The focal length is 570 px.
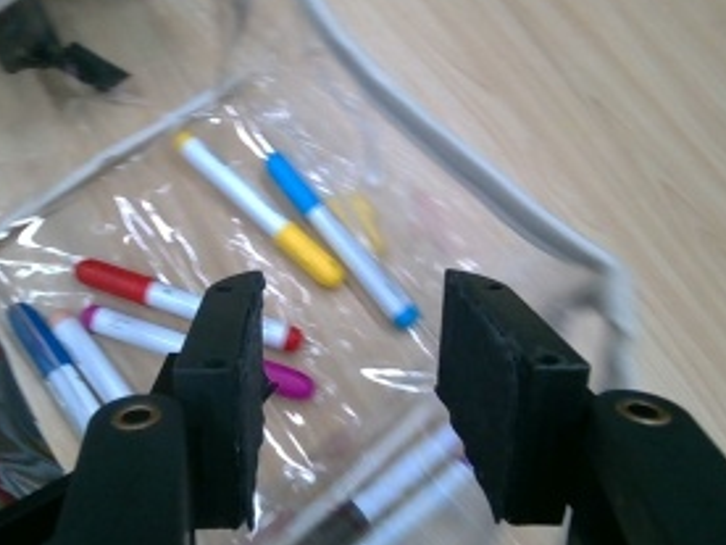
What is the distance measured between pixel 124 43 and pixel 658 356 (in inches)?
15.71

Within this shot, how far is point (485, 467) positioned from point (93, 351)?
26.6 centimetres

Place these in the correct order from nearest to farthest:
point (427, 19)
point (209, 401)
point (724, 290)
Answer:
point (209, 401)
point (724, 290)
point (427, 19)

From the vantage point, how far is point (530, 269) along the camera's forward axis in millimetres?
369

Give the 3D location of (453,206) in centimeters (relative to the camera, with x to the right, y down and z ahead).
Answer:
(5.7, -4.2, 37.5)

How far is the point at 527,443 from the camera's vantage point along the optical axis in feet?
0.250

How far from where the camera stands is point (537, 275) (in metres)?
0.369

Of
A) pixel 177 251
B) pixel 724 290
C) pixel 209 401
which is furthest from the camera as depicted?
pixel 724 290

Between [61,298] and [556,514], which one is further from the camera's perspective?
[61,298]

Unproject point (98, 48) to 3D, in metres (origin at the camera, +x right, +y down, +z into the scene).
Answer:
(-0.180, -0.152, 0.372)

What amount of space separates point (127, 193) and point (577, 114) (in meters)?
0.307

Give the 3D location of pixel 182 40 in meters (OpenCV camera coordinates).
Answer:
(-0.125, -0.160, 0.384)

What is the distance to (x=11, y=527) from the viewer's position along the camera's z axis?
58mm

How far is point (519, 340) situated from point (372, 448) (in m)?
0.250

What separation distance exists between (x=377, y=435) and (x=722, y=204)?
28.3cm

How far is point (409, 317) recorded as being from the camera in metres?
0.330

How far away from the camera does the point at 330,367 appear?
0.326 metres

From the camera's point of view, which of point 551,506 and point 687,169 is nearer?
point 551,506

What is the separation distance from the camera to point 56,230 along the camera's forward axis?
0.324m

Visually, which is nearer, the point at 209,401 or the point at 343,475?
the point at 209,401

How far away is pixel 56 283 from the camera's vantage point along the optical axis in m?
0.315

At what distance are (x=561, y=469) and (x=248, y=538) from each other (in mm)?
256

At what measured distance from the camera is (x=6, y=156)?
33.4cm
